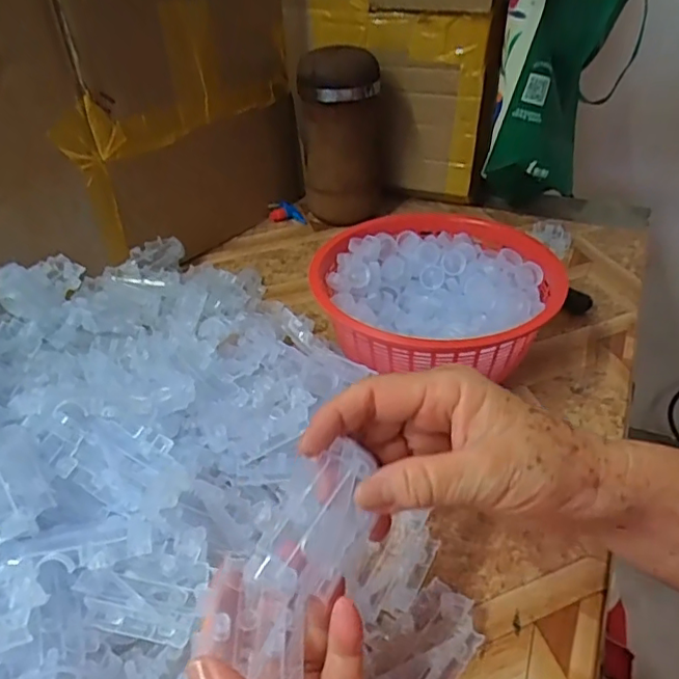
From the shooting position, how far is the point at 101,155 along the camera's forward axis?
1.769 ft

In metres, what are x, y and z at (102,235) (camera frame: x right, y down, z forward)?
(-0.218, -0.096, 0.562)

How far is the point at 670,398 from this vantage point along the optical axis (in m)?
1.441

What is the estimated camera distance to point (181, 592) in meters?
0.305

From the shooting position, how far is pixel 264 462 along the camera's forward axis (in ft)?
1.202

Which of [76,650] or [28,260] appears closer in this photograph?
[76,650]

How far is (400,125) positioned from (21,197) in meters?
0.425

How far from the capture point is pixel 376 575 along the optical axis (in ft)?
1.147

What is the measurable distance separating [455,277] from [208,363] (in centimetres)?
21.7

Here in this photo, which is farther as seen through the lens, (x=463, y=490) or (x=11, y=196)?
(x=11, y=196)

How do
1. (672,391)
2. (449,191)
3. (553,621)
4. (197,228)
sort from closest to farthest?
(553,621), (197,228), (449,191), (672,391)

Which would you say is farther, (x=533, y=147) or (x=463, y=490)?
(x=533, y=147)

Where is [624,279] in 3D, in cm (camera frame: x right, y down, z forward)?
(27.9, -5.8, 59.7)

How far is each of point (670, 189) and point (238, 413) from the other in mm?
1250

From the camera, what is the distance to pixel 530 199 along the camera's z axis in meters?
0.754

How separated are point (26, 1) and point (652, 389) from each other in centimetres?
141.4

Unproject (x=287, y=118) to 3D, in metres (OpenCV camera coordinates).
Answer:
(-0.064, -0.270, 0.748)

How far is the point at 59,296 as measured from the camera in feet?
1.577

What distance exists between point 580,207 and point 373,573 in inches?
22.89

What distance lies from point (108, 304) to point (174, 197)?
179mm

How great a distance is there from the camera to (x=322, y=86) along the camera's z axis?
0.639 meters

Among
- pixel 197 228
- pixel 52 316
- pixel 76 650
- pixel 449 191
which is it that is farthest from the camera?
pixel 449 191

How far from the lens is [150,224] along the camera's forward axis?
608 millimetres
